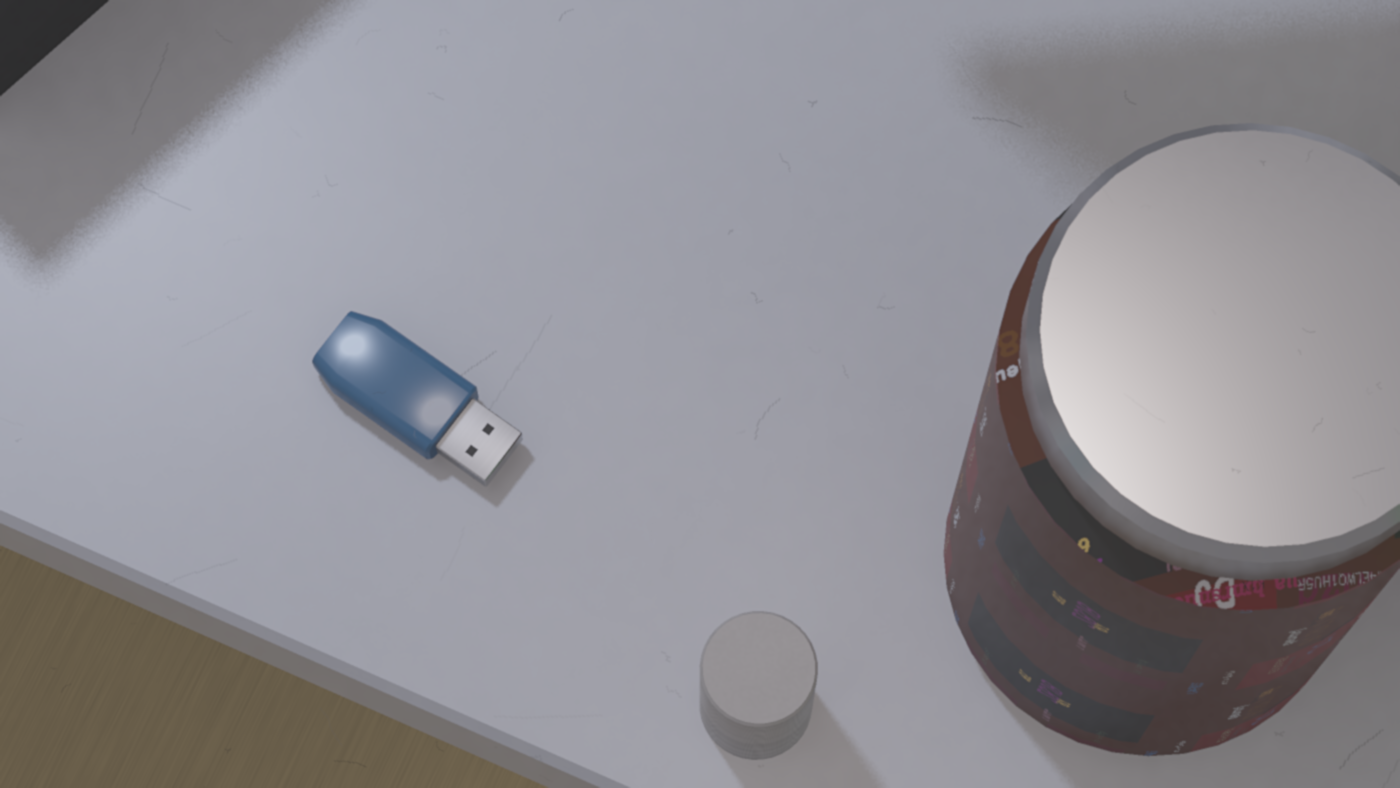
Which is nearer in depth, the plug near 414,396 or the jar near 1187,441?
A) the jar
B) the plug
A
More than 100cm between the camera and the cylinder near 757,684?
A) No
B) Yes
A
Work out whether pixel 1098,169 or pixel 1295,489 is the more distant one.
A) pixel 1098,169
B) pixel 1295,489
A
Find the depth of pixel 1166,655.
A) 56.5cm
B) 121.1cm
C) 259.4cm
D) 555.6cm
A
